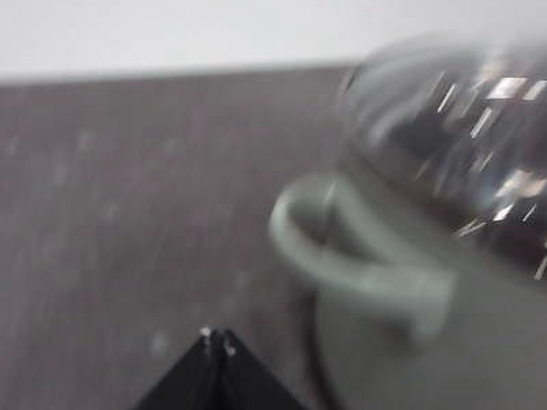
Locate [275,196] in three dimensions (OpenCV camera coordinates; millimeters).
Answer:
(1, -7, 484)

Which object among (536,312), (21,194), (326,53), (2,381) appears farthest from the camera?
(326,53)

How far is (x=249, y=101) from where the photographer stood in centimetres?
65.8

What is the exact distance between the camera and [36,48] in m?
0.712

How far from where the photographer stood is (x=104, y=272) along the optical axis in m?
0.390

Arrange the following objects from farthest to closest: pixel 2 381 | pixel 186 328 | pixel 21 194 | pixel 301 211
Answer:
1. pixel 21 194
2. pixel 186 328
3. pixel 2 381
4. pixel 301 211

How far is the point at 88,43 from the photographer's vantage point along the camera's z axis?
0.723m

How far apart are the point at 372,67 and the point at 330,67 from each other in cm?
48.6

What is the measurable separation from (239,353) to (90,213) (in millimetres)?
361

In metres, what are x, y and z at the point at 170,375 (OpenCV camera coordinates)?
(-0.018, 0.030, 0.106)

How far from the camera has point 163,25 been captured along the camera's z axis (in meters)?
0.734

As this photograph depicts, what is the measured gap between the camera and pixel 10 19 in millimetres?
692

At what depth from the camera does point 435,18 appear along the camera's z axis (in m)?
0.813

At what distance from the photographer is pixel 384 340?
21.9cm

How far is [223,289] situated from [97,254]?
0.092 meters

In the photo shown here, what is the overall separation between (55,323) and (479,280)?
251 millimetres

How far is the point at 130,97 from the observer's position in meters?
0.662

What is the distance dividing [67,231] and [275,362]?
0.628ft

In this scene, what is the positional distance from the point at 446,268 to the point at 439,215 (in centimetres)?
1.6

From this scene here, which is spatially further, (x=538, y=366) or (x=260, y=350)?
(x=260, y=350)

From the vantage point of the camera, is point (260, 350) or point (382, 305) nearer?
point (382, 305)

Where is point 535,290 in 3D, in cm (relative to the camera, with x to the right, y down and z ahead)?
(6.9, 2.3, 17.1)
